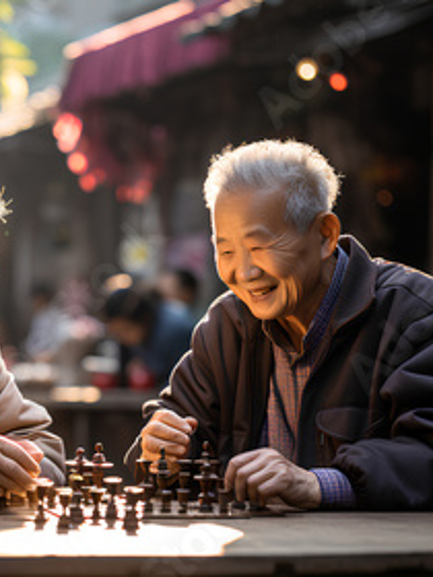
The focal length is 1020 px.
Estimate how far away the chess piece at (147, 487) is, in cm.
313.1
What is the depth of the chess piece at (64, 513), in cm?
247.9
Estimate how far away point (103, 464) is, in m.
3.073
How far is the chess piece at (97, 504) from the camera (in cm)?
262.3
